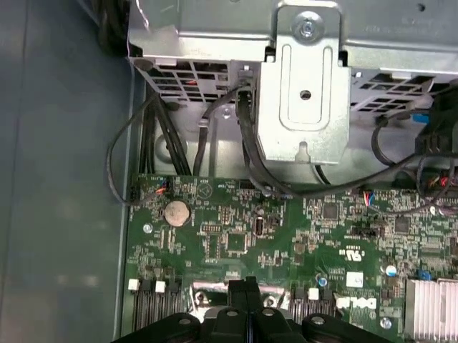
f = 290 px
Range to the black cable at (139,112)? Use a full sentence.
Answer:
The scene depth at the black cable at (139,112) is 21.3 cm.
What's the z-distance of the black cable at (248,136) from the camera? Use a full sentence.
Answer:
The distance from the camera to the black cable at (248,136) is 16.0 cm.
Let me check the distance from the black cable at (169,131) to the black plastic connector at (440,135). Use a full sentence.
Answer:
The distance separating the black cable at (169,131) and the black plastic connector at (440,135) is roughly 19.0 cm.
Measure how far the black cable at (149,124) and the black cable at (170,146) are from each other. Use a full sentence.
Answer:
Going straight from the black cable at (149,124) to the black cable at (170,146) covers 2.8 cm.
